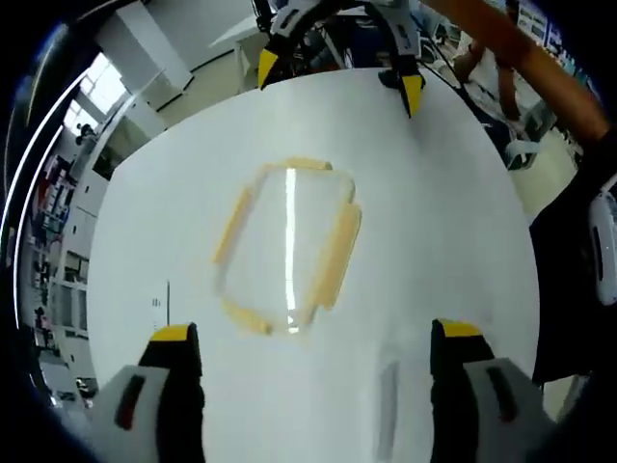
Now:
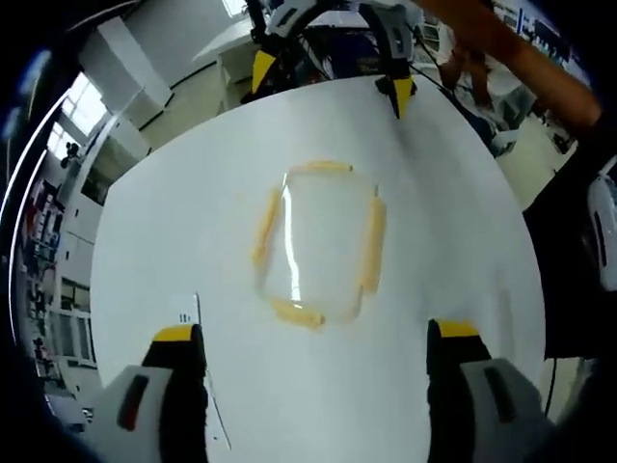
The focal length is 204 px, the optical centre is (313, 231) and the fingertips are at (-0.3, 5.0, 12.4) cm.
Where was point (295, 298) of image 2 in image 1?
[248, 303]
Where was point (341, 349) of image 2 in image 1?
[288, 362]
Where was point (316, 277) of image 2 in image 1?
[272, 283]
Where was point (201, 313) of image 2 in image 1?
[170, 300]
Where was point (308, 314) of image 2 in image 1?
[258, 321]
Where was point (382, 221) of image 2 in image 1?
[352, 227]
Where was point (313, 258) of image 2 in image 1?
[271, 263]
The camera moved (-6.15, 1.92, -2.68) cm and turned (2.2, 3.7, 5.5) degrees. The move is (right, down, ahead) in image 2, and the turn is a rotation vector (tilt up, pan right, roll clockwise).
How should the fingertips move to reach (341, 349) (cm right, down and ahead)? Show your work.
In image 1: (288, 362)
Lens distortion: too large to triangulate
Depth by eye ≈ 21.2 cm
Right of the camera ≈ 3.4 cm
Down from the camera ≈ 14.1 cm
Offset = (right, down, depth) − fingertips = (3.4, 14.1, 21.2) − (-0.3, 5.0, 12.4) = (3.7, 9.1, 8.8) cm
Between the fingers? no
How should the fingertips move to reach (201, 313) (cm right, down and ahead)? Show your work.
In image 1: (170, 300)
Lens distortion: too large to triangulate
Depth by eye ≈ 25.9 cm
Right of the camera ≈ -17.0 cm
Down from the camera ≈ 12.4 cm
Offset = (right, down, depth) − fingertips = (-17.0, 12.4, 25.9) − (-0.3, 5.0, 12.4) = (-16.7, 7.4, 13.5) cm
Between the fingers? no
